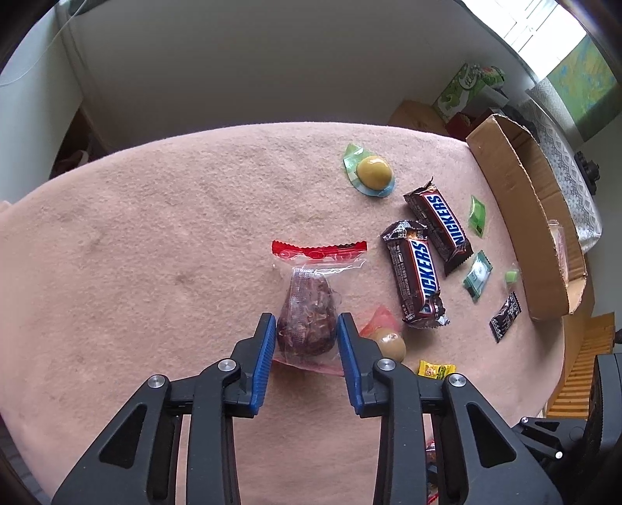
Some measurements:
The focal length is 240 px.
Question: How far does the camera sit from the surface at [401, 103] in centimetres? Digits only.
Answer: 67.5

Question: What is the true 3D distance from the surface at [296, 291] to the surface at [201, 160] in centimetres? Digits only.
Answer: 12.6

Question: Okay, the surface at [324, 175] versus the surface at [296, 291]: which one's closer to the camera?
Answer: surface at [296, 291]

